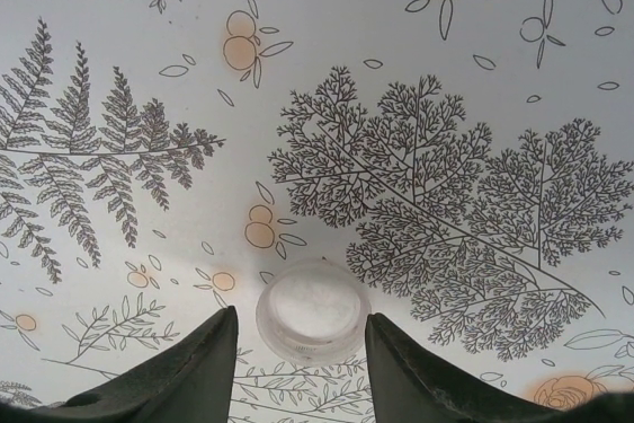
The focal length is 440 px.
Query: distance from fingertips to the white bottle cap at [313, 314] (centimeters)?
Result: 2.2cm
